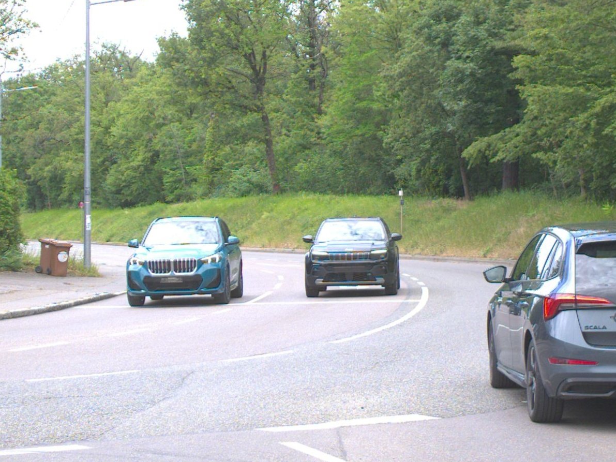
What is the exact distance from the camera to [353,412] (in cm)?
1361

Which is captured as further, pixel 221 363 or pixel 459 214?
pixel 459 214

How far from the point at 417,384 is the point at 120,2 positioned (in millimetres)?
33954

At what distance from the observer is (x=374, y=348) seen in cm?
2069

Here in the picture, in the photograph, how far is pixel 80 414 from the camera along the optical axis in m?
13.4

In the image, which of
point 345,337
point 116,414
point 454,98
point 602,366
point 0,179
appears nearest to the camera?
point 602,366

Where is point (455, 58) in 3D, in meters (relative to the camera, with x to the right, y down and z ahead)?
(5.75, -6.67, 69.27)

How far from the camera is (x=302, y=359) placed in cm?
1911

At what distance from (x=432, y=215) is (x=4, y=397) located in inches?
2216

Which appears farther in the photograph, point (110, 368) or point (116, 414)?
point (110, 368)

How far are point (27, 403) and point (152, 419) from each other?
5.65 feet

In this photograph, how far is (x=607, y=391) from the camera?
11.7m

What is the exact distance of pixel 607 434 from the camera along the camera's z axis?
12.3 meters

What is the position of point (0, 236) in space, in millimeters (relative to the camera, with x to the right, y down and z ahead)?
(-8143, 155, 46781)

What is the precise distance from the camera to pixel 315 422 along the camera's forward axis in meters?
12.8

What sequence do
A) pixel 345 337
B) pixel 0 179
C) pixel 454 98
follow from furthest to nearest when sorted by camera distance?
pixel 454 98 > pixel 0 179 > pixel 345 337

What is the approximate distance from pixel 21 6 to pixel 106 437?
3973 cm

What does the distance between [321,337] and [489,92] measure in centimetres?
4626

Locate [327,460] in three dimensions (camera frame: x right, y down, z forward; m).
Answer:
(0.12, 1.38, 10.78)

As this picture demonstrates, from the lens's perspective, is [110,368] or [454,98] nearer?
[110,368]

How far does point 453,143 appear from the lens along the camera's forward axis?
7810cm

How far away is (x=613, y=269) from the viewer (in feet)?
39.4

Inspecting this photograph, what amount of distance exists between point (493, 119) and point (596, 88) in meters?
19.9
